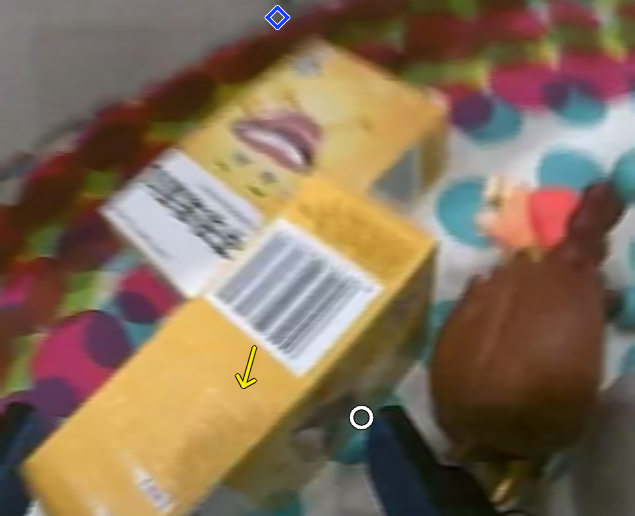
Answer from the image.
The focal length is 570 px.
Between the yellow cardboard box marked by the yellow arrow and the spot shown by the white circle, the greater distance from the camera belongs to the spot shown by the white circle.
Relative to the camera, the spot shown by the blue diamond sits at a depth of 227 millimetres.
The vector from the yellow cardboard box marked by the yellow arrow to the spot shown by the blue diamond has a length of 182 millimetres.
